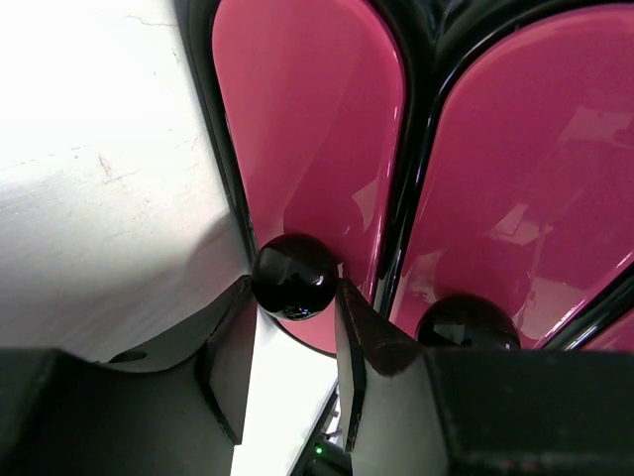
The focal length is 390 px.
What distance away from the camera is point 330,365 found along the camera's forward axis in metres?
0.49

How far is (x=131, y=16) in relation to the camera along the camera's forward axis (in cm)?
8.3

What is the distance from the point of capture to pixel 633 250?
0.279ft

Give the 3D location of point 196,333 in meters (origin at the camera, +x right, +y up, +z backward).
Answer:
(-0.026, -0.021, -0.090)

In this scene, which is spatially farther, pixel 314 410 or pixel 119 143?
pixel 314 410

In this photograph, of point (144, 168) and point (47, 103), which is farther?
point (144, 168)

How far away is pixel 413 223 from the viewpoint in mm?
108

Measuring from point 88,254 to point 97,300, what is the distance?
1.5 cm

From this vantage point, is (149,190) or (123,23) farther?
(149,190)

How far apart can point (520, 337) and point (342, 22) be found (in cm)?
10.9

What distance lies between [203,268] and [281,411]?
0.24 meters

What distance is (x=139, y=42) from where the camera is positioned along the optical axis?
8.6 centimetres

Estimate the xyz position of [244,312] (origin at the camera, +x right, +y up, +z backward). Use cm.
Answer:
(-2.0, -2.2, -12.1)

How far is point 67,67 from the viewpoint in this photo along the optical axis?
0.243 ft

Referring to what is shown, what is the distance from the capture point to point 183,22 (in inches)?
3.80

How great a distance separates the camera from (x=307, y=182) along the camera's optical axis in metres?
0.12
